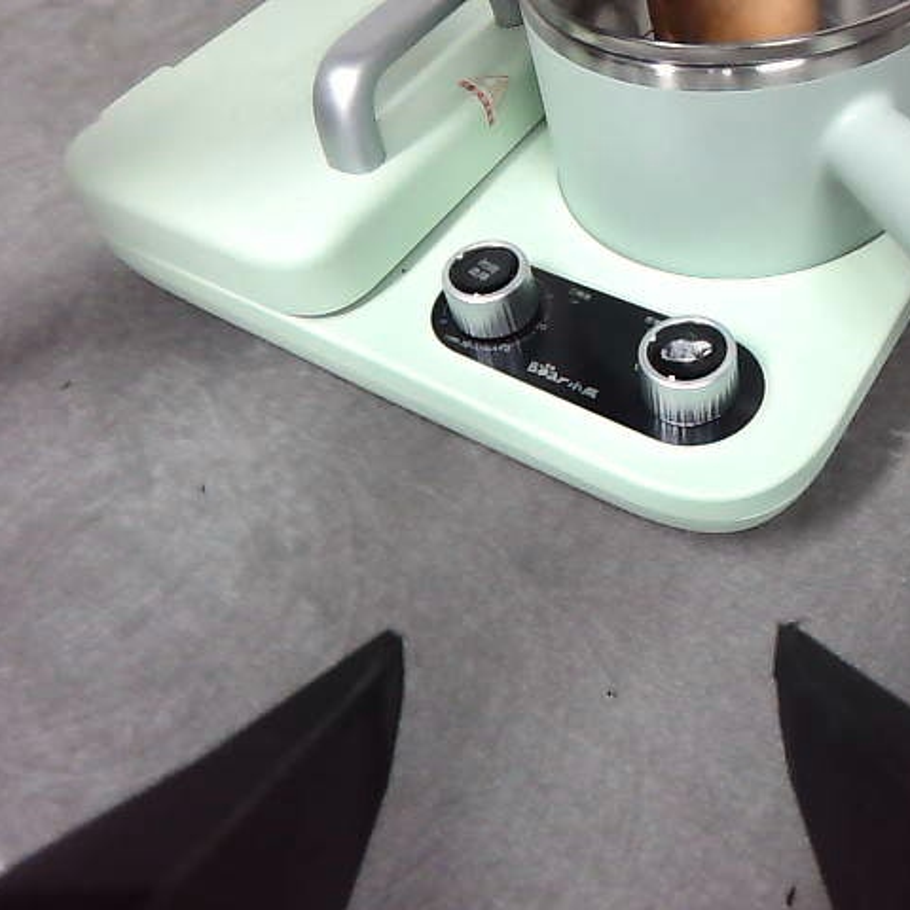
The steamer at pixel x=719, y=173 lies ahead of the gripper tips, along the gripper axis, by 19.4 cm.
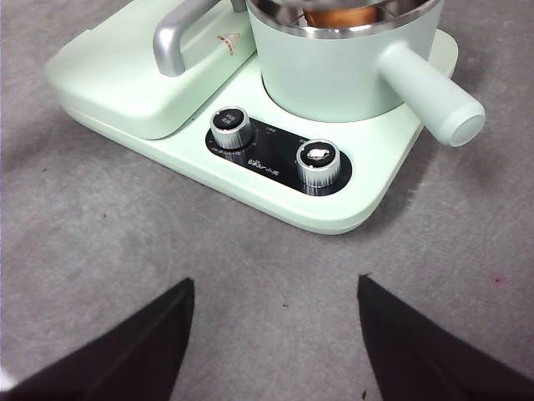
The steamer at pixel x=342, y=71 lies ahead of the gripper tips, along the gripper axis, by 19.0 cm.
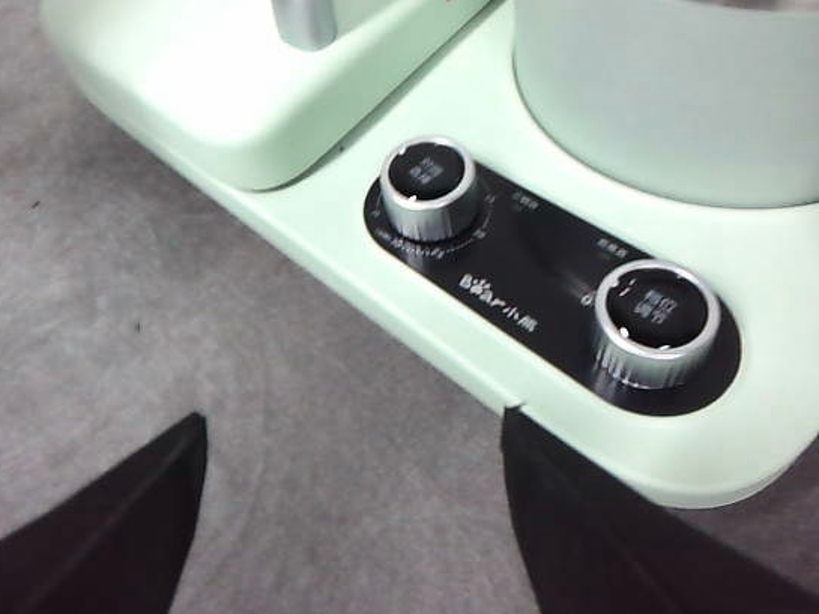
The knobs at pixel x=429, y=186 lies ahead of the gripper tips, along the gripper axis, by 11.8 cm.
